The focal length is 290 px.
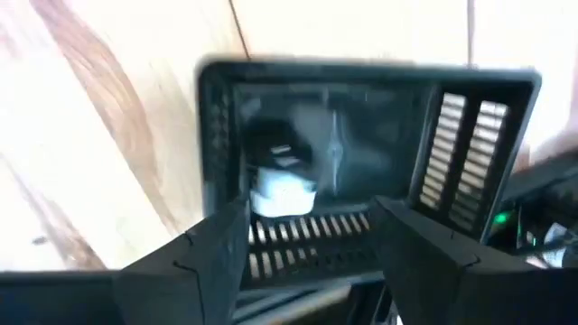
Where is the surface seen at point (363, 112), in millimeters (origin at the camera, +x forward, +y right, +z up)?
(181, 46, 31)

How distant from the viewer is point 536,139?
22.1 centimetres

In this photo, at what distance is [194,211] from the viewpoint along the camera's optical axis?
0.613ft

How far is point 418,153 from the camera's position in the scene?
7.84 inches

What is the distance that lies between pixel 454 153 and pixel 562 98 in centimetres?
11.4

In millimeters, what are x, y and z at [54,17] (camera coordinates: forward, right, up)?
(135, -108, 67)

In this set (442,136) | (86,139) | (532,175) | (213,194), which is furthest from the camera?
(532,175)

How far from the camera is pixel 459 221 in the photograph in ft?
0.574

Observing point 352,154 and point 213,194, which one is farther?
point 352,154

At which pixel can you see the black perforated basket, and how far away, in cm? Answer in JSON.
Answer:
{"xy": [362, 162], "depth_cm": 19.5}

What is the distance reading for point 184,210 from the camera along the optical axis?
0.185 meters

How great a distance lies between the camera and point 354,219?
0.200 meters

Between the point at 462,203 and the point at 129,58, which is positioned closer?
the point at 129,58

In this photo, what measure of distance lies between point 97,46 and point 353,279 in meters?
0.182

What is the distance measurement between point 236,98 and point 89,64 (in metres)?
0.073

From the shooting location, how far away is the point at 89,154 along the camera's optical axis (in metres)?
0.161

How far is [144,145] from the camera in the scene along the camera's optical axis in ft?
0.540

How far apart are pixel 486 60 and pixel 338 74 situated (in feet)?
0.421
